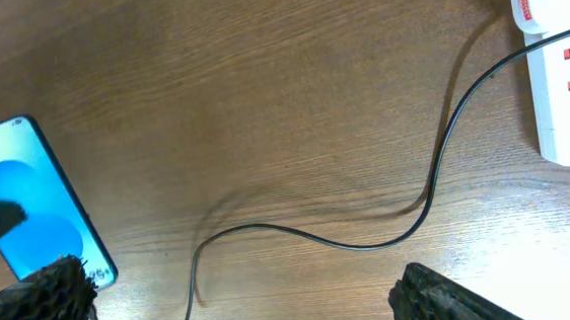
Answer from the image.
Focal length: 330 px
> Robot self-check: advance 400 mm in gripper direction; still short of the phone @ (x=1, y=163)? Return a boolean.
false
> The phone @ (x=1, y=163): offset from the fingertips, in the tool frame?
19 cm to the left, 4 cm down and 16 cm forward
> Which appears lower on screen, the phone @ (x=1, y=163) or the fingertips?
the fingertips
